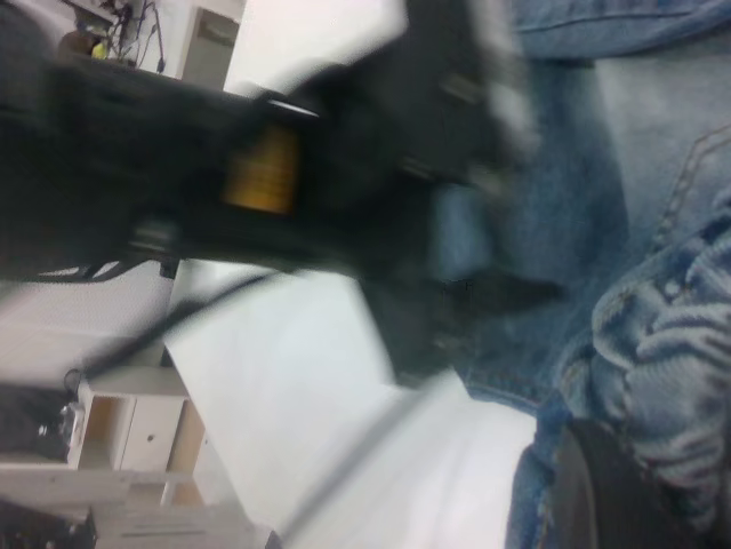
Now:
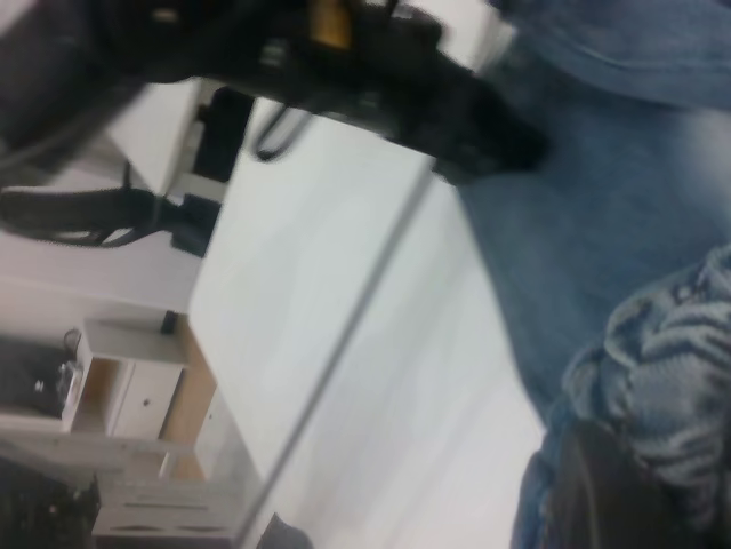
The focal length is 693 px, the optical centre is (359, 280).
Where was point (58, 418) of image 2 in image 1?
[64, 460]
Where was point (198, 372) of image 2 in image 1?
hidden
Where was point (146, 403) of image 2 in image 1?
[151, 438]
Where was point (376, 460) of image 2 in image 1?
[329, 449]
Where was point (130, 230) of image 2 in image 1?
[117, 264]
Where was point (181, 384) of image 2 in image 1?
[184, 417]
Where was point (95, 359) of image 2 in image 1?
[96, 398]
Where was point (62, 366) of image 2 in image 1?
[64, 408]
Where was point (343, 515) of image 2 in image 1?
[303, 508]
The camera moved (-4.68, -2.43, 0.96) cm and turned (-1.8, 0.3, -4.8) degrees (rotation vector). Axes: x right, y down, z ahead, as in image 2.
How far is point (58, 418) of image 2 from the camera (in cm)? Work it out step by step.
In image 1: (64, 460)
Lens distortion: small
Corrected for the turn = (64, 460) rotated by (1.8, -0.3, 4.8) degrees = (49, 412)
Parallax in x = 49 - 58 = -9 px, too small to triangulate
Depth by eye ≈ 334.5 cm
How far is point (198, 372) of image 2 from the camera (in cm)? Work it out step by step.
In image 1: hidden, so can't triangulate
Depth by eye ≈ 319.9 cm
